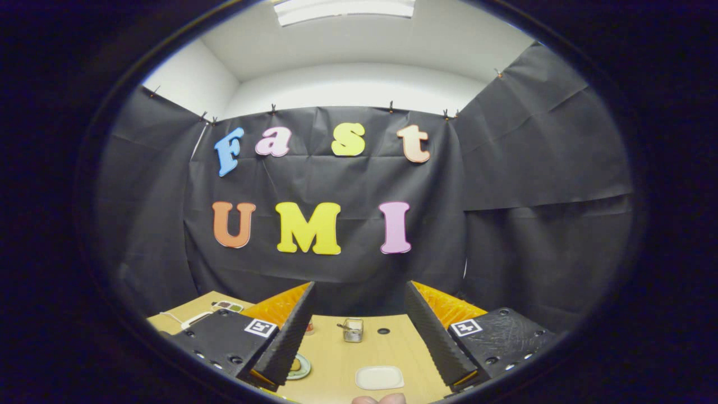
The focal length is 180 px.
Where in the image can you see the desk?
(336,353)

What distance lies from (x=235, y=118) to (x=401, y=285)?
5.711 feet

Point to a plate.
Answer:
(299, 367)

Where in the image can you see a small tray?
(379, 378)

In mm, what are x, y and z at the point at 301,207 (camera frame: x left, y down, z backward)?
(339, 11, -935)

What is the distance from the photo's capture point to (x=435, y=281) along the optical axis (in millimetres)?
894

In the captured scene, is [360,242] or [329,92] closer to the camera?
[360,242]

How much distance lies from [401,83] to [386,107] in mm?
399

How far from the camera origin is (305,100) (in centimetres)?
102.9

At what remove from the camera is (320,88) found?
3.456ft

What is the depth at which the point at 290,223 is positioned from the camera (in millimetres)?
925

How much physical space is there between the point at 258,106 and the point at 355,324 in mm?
1695

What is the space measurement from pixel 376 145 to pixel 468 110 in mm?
652

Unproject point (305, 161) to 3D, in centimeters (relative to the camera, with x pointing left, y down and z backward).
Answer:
(33.3, -28.7, -95.8)

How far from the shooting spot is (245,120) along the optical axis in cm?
94.8

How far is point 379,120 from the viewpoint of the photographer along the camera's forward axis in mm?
1013

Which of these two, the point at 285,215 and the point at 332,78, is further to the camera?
the point at 332,78

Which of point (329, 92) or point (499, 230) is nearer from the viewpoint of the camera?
point (499, 230)

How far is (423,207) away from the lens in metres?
0.933

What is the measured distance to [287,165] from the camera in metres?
0.947
